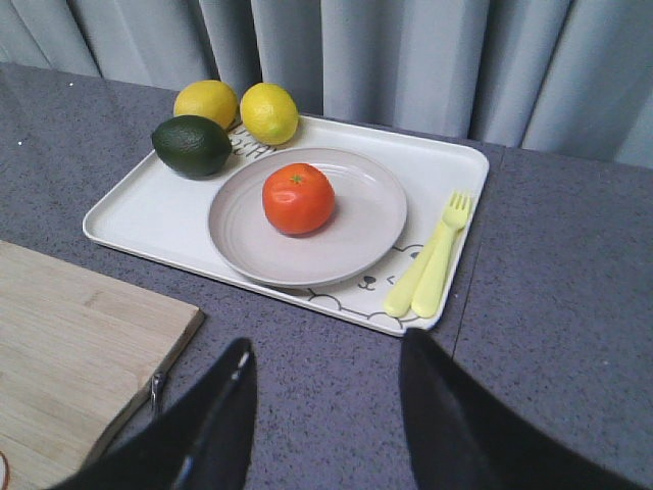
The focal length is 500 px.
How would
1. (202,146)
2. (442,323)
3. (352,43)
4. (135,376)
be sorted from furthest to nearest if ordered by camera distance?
(352,43) > (202,146) > (442,323) > (135,376)

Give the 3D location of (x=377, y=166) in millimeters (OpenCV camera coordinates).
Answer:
(58, -71, 539)

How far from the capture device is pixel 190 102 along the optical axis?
1.944ft

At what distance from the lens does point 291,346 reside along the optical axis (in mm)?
418

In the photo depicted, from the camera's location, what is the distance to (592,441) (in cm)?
35.1

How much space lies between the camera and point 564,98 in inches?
21.01

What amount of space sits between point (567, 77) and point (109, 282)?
0.491m

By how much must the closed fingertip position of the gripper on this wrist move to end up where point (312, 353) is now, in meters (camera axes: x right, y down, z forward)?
(-0.012, 0.067, 0.296)

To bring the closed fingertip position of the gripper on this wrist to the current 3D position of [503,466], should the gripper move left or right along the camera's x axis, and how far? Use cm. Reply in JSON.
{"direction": "right", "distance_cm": 2.0}

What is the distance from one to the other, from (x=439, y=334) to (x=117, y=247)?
31.7cm

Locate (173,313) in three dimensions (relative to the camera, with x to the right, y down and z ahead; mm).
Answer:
(-127, 69, 430)

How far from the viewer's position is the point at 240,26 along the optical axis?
2.135 feet

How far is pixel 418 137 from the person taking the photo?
617 mm

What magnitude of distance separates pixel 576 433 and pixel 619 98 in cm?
36.4

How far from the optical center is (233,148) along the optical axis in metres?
0.616

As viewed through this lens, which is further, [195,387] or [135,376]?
[135,376]

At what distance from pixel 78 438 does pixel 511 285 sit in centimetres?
36.7

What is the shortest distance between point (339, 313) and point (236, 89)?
1.325 ft

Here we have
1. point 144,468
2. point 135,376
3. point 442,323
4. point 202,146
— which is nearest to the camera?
point 144,468

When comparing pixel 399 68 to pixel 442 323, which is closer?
pixel 442 323

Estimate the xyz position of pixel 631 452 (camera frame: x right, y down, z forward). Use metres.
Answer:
(0.209, 0.149, 0.344)

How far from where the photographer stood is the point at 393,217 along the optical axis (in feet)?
1.676

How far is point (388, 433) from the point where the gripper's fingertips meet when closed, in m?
0.272

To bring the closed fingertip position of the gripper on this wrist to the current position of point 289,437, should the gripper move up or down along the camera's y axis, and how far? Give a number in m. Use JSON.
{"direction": "down", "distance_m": 0.115}

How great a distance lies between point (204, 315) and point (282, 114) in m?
0.251

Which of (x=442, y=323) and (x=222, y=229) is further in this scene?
(x=222, y=229)

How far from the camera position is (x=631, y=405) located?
1.205ft
